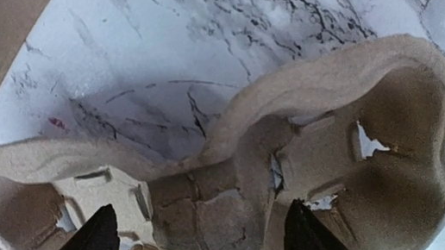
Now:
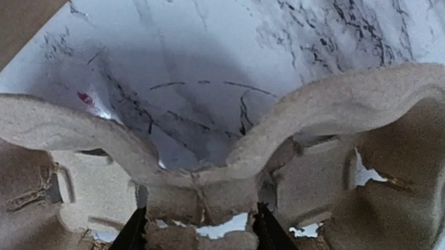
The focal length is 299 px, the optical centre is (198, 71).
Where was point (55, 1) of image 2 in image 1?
[13, 44]
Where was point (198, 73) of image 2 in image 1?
[144, 79]
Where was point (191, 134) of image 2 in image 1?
[151, 136]
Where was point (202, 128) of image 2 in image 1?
[159, 127]
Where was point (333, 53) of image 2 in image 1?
[267, 30]
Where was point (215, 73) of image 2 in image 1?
[158, 76]
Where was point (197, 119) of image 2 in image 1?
[154, 120]
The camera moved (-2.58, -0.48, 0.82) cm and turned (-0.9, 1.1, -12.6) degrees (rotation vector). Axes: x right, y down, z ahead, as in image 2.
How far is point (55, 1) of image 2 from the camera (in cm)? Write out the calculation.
Match in image 1: (13, 44)
Lens distortion: too large to triangulate
Depth ≈ 10.8 cm
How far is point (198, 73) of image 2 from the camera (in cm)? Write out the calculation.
Match in image 1: (144, 79)
Lens distortion: small
With the camera's turn undone = (144, 79) rotated by (0.9, -1.1, 12.6) degrees = (138, 62)
Shift in x = 138 − 198 = -60 px
Pixels from centre = 138 − 198 = -60 px
Depth = (focal length × move right − pixels from centre × move ahead) ÷ shift = (299 × (-2.58) − (-60) × 0.82) ÷ (-60) = (-771.42 − (-49.2)) ÷ (-60) = -722.22 ÷ (-60) = 12.0 cm
